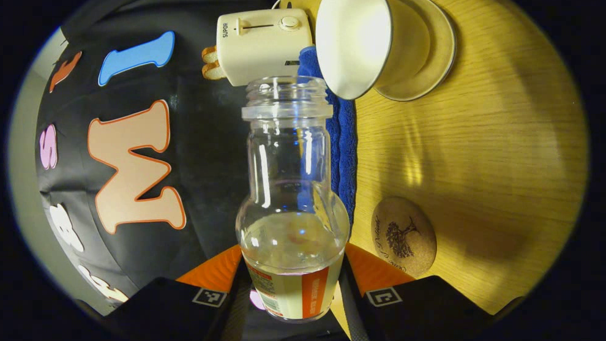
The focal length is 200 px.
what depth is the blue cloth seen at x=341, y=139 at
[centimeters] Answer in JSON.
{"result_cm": 21.8}

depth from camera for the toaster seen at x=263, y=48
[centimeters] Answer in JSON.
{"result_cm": 22.1}

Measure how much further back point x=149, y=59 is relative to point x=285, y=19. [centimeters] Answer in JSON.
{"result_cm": 12.6}

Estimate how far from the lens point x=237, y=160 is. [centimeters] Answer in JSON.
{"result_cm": 45.7}

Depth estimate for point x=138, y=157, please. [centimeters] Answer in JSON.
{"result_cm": 37.0}

